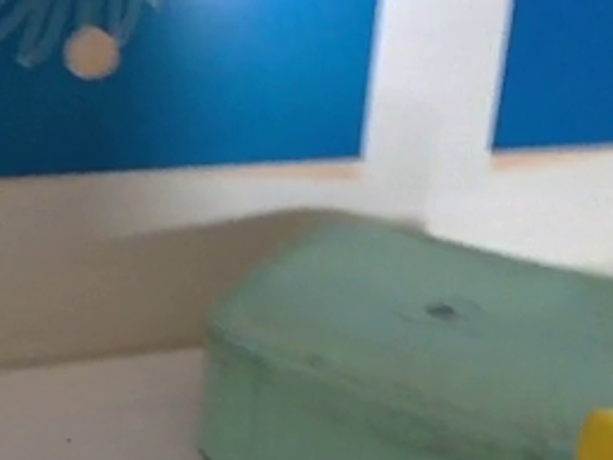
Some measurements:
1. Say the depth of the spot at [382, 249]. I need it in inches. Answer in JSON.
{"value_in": 26.8}
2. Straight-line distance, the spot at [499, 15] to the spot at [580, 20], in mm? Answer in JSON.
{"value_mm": 87}
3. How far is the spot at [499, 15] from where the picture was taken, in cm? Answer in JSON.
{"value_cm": 77.7}
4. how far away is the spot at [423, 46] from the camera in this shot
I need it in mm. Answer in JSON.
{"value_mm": 754}
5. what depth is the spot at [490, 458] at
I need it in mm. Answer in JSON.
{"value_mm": 496}
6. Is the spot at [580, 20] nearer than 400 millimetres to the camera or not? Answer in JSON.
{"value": false}
